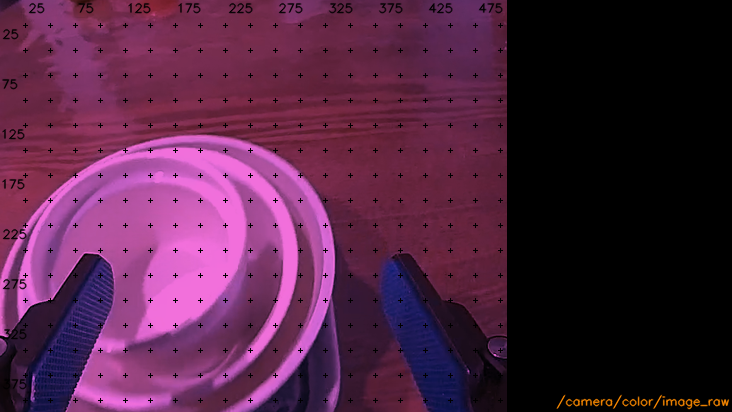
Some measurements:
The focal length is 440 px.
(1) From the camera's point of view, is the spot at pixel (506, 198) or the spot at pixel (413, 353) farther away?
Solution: the spot at pixel (506, 198)
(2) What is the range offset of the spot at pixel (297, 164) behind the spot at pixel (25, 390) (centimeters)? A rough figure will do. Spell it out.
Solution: twenty-one centimetres
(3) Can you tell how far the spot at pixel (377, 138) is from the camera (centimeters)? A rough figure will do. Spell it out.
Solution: twenty-eight centimetres
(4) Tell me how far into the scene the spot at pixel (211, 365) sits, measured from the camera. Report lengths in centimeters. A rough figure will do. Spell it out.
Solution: fourteen centimetres
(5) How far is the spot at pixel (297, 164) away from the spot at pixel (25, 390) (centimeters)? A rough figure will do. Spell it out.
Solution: twenty-three centimetres
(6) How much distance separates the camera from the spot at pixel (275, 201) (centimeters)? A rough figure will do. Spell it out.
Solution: sixteen centimetres
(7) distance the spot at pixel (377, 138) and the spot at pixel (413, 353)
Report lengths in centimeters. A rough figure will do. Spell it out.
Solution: twenty-one centimetres
